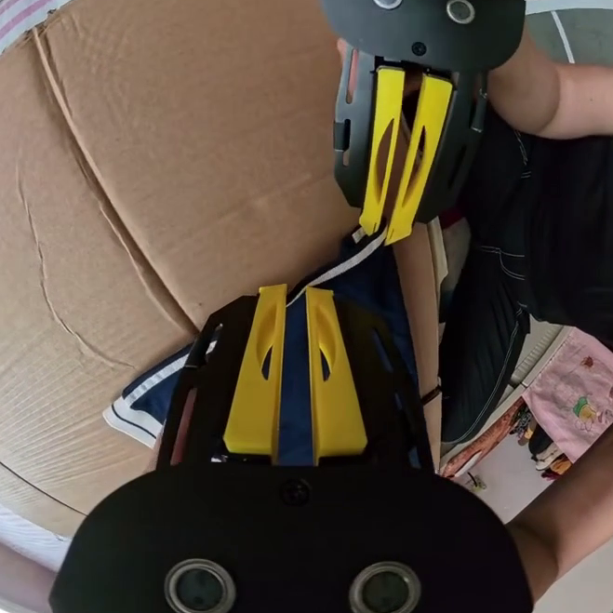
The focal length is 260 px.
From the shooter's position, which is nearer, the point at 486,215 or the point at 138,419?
the point at 138,419

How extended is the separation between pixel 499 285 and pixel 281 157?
0.59 m

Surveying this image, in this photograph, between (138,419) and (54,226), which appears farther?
(138,419)

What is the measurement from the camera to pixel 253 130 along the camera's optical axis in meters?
0.18

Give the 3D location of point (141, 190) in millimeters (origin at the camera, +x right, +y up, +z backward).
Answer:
(-132, 93, -172)

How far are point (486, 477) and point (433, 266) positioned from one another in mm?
1722

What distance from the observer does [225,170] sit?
0.19 m

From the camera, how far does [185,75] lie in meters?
0.14

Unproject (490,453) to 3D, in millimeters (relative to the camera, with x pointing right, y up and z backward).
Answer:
(1169, -931, -1279)

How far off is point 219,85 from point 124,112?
0.265 ft

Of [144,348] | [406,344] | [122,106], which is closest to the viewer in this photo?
[122,106]

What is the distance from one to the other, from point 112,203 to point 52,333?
0.15 meters

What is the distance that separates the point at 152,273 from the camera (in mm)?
205

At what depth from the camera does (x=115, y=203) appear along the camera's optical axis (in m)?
0.17

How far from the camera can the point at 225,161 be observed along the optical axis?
187 mm

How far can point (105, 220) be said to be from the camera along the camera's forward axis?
0.17 meters

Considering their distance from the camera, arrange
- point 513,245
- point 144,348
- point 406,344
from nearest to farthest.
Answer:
point 144,348 < point 406,344 < point 513,245

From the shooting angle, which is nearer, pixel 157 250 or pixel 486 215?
pixel 157 250

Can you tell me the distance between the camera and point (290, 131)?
195mm

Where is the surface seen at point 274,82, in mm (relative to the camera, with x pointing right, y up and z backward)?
(-23, 189, -170)

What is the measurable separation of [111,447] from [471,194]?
2.714 ft

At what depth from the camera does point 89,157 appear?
141 mm
